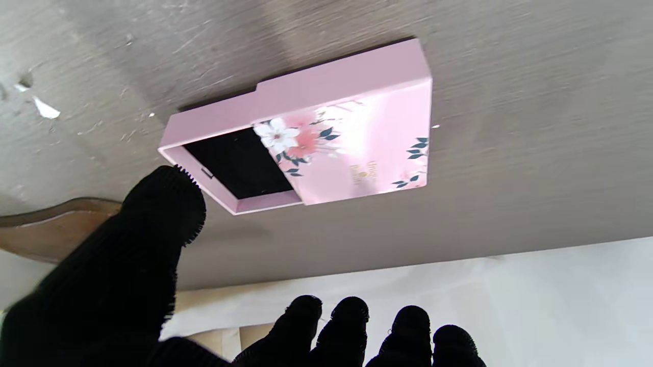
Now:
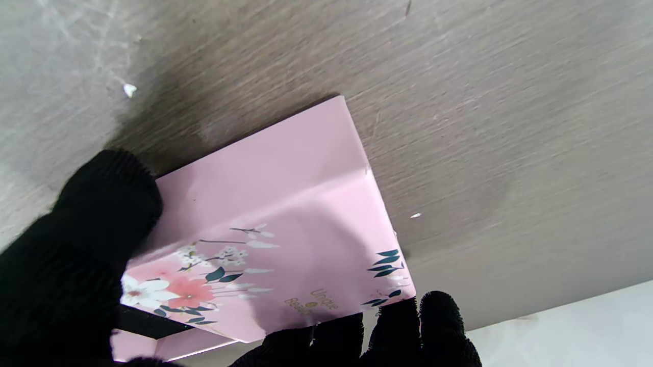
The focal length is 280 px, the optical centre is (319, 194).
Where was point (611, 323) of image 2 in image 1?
[563, 270]
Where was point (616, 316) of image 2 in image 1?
[569, 266]
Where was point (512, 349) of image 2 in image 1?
[479, 279]
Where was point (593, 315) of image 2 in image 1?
[550, 263]
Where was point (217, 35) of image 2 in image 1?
out of view
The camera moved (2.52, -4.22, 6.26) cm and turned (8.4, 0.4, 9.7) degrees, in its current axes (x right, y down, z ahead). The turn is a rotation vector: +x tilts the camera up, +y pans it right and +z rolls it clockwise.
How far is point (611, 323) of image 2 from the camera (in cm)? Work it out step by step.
Match in image 1: (563, 270)
Lens distortion: too large to triangulate
Estimated depth ≈ 30.2 cm
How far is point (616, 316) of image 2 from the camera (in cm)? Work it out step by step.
Match in image 1: (569, 266)
Lens distortion: too large to triangulate
Estimated depth ≈ 30.2 cm
